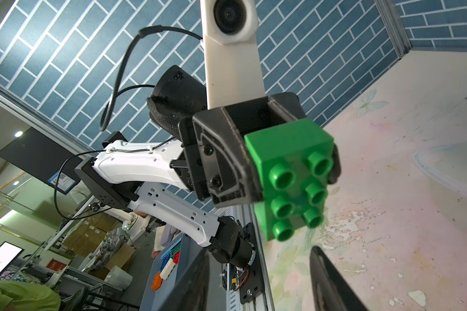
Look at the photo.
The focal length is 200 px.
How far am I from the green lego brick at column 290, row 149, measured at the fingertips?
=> About 5.5 cm.
